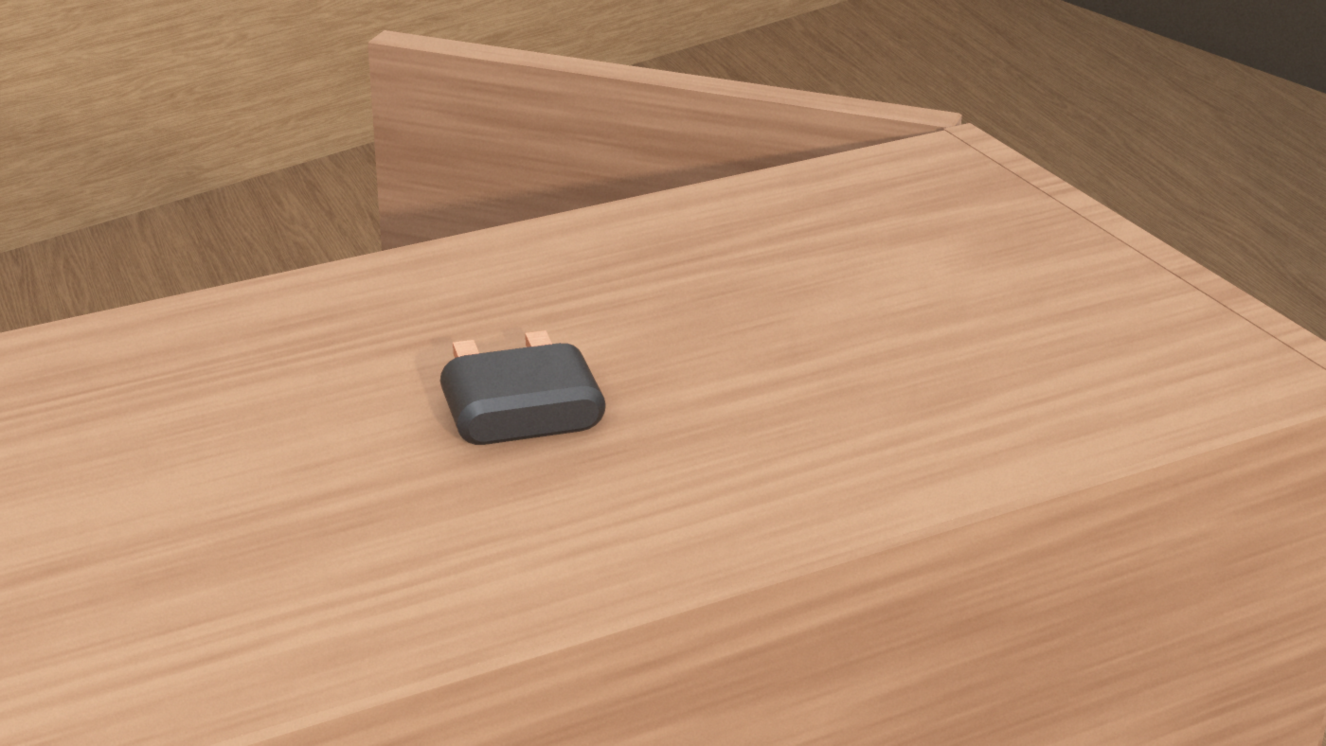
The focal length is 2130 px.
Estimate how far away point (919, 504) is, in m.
0.574
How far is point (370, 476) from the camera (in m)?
0.584
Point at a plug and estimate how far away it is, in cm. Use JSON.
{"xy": [521, 391], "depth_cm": 59.6}
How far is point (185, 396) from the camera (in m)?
0.622
